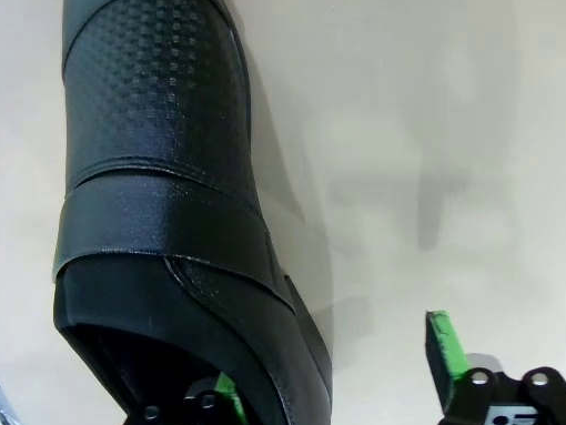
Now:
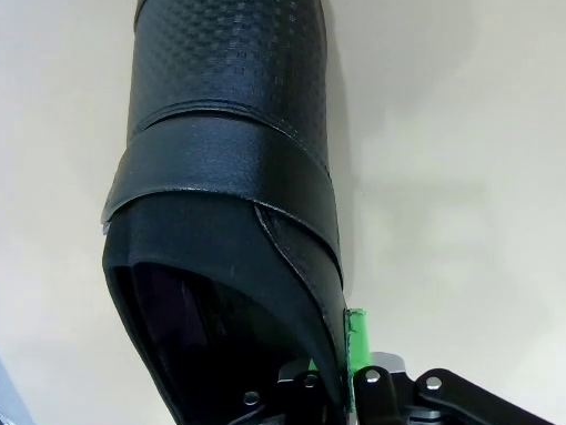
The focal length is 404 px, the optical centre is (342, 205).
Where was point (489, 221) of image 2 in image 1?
[518, 270]
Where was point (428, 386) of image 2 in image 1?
on the gripper
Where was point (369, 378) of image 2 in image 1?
on the gripper
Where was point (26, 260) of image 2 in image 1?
[18, 292]
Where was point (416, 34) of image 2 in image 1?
[443, 60]
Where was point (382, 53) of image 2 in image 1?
[404, 82]
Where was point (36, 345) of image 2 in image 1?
[33, 376]
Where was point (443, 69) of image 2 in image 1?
[473, 101]
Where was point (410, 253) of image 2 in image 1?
[430, 305]
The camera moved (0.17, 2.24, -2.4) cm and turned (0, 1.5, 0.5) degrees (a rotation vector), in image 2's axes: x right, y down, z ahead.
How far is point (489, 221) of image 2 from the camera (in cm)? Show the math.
Match in image 1: (518, 270)
Lens distortion: too large to triangulate
Depth by eye ≈ 21.0 cm
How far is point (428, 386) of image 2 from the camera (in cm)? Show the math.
Match in image 1: it moves with the camera, so can't triangulate
Depth by eye ≈ 9.5 cm
